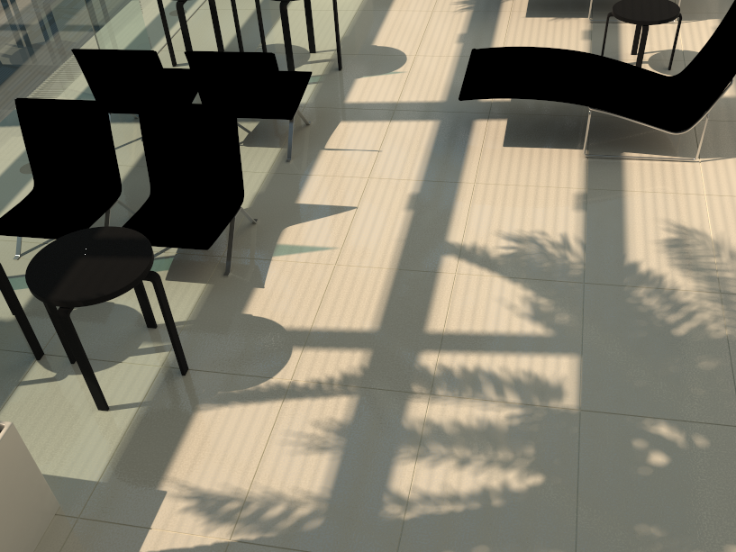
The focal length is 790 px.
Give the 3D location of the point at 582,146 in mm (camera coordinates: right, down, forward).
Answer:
(1694, -1001, 6502)

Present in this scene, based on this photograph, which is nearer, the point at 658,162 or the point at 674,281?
the point at 674,281

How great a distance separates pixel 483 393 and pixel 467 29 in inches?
204

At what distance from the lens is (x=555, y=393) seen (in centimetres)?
435

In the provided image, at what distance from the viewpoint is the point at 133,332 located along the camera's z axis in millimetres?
4992

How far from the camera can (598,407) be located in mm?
4248

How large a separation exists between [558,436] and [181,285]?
272cm

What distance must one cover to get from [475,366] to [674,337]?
1197mm

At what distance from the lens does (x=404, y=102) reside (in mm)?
7316

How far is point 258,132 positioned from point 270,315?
97.9 inches

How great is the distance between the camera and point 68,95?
696 centimetres

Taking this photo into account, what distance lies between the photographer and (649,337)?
15.3 ft

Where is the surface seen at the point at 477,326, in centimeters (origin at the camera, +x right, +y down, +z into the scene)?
(67, 31, 485)

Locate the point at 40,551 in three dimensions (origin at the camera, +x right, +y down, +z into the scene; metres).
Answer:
(-1.62, 1.35, 3.69)

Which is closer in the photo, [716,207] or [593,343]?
[593,343]

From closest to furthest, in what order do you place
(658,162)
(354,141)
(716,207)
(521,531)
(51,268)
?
(521,531) → (51,268) → (716,207) → (658,162) → (354,141)

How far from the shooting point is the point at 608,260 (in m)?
5.29

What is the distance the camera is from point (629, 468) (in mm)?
3898

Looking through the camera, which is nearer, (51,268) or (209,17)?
(51,268)

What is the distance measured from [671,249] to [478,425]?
2.06m

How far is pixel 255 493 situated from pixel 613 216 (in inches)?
129

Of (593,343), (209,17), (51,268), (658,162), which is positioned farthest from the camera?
(209,17)

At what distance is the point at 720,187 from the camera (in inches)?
233
